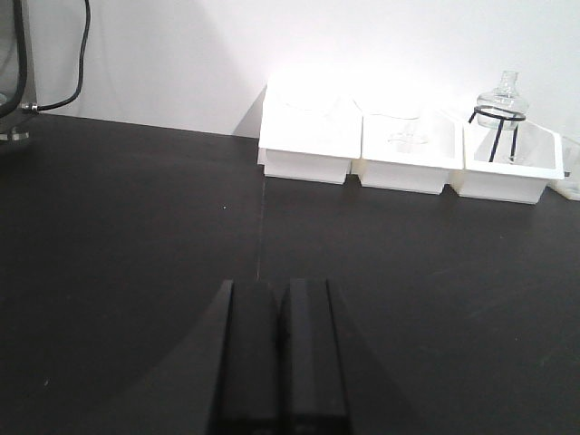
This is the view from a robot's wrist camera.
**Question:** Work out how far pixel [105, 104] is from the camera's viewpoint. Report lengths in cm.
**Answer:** roughly 86.3cm

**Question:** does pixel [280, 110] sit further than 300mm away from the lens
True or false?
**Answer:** true

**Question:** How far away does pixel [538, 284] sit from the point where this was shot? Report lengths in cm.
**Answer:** roughly 50.1cm

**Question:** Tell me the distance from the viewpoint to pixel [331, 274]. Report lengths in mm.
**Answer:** roughly 469mm

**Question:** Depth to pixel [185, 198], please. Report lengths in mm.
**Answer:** roughly 598mm

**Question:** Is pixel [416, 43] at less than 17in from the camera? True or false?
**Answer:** false

